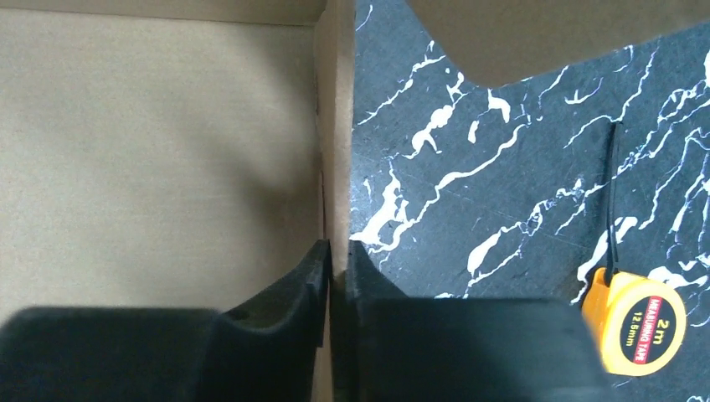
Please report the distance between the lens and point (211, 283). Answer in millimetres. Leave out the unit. 163
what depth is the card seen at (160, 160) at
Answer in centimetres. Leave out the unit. 15.3
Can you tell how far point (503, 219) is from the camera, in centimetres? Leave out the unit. 19.7
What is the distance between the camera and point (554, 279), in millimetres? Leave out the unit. 209
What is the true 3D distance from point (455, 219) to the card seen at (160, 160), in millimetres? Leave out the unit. 142
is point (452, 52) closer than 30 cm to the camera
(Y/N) Y
